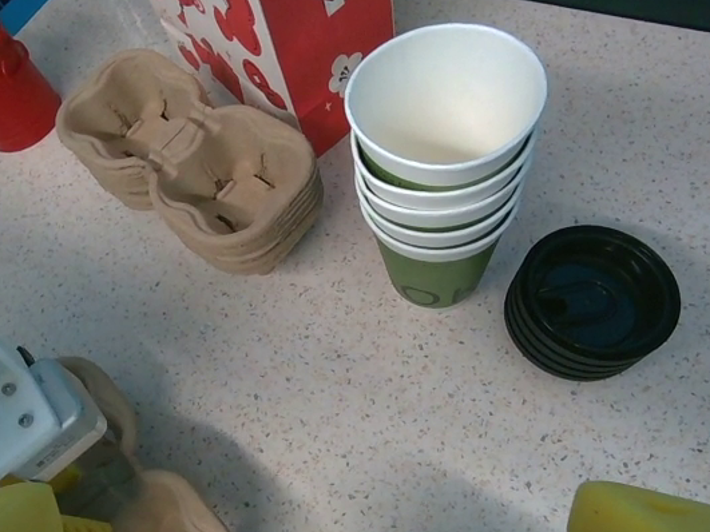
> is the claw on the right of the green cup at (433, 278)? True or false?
False.
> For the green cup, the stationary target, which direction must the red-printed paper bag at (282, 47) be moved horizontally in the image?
Right.
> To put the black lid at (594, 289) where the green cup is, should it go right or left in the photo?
Left.
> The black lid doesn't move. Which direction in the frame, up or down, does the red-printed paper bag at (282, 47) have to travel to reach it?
Down.
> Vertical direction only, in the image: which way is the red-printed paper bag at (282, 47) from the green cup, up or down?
Up.
